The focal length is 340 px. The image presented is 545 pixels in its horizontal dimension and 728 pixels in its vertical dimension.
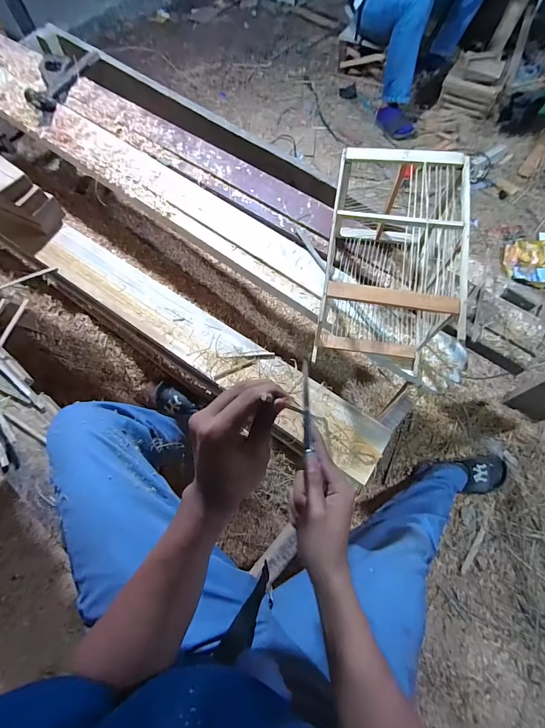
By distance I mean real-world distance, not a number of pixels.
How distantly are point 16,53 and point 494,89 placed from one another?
6.931 ft

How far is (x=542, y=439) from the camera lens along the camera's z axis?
3.751 feet

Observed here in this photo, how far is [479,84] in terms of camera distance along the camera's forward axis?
1.71 m

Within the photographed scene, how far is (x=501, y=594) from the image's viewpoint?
101.4 cm

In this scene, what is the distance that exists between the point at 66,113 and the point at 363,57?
68.21 inches

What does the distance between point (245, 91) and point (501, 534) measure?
2.58 m

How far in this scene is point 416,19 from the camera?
152.0 centimetres

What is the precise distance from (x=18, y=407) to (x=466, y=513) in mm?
1244

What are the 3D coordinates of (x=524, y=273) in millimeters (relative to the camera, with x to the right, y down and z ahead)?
(1094, -392, 1477)

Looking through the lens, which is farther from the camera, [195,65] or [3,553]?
[195,65]

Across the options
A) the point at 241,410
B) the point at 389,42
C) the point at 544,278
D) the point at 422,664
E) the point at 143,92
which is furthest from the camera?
the point at 389,42

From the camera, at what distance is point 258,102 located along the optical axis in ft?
6.67

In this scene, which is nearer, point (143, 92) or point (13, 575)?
point (13, 575)

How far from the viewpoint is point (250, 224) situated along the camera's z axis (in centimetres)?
89.0

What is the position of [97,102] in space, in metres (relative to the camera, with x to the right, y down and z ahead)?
(-0.565, -0.842, 1.095)

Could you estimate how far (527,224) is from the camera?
1556mm

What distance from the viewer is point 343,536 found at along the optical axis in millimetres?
367

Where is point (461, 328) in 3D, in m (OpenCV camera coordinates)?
(0.285, -0.053, 0.512)

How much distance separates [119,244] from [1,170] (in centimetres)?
39.8

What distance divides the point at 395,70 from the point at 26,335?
2053mm

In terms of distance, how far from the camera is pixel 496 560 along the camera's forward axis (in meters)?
1.04

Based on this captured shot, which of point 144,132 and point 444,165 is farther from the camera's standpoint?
point 144,132

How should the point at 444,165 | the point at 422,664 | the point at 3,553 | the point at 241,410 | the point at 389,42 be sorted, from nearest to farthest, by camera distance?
the point at 241,410
the point at 444,165
the point at 422,664
the point at 3,553
the point at 389,42
